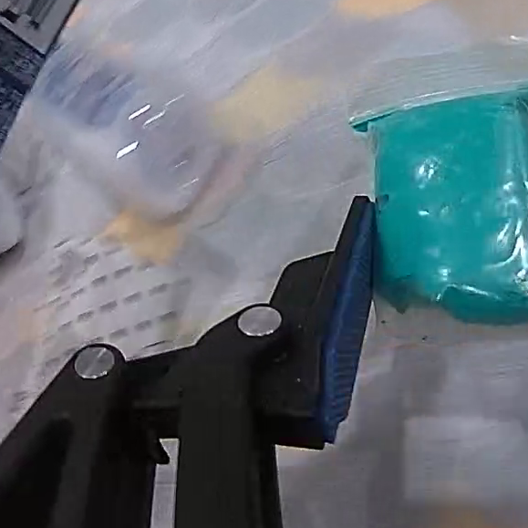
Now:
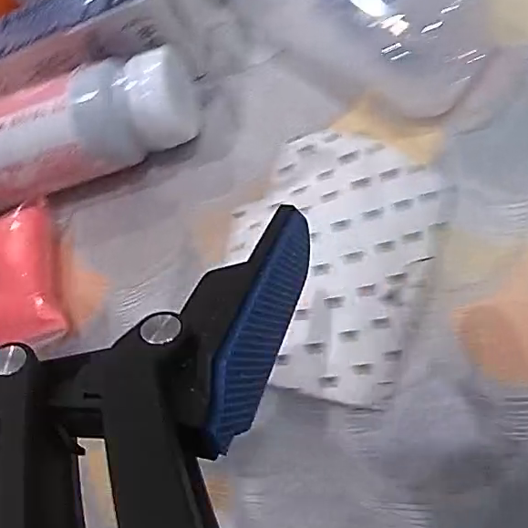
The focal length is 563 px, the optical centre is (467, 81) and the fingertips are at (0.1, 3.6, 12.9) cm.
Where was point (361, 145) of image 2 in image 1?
[102, 248]
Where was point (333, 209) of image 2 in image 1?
[80, 303]
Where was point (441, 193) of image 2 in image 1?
[171, 285]
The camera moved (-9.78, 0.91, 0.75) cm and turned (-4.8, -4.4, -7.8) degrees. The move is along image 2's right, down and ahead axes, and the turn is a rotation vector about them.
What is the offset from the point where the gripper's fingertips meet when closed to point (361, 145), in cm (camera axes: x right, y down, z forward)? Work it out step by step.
Same point in image 1: (102, 248)
Lens distortion: too large to triangulate
Depth by eye ≈ 18.7 cm
Right of the camera = (x - centre x) * depth / focal length = (361 - 467) * 18.7 / 563 = -3.5 cm
Down from the camera = (y - centre y) * depth / focal length = (145 - 81) * 18.7 / 563 = 2.1 cm
Offset = (right, down, depth) - fingertips = (-3.5, 2.1, 18.7) - (0.1, 3.6, 12.9) = (-3.6, -1.5, 5.8) cm
If I closed now, would that point be between the fingertips? no
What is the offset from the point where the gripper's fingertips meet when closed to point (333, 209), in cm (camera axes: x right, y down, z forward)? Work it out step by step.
Same point in image 1: (80, 303)
Lens distortion: too large to triangulate
Depth by eye ≈ 17.4 cm
Right of the camera ≈ -4.3 cm
Down from the camera ≈ 4.1 cm
Offset = (right, down, depth) - fingertips = (-4.3, 4.1, 17.4) - (0.1, 3.6, 12.9) = (-4.4, 0.5, 4.5) cm
If I closed now, would that point be between the fingertips? no
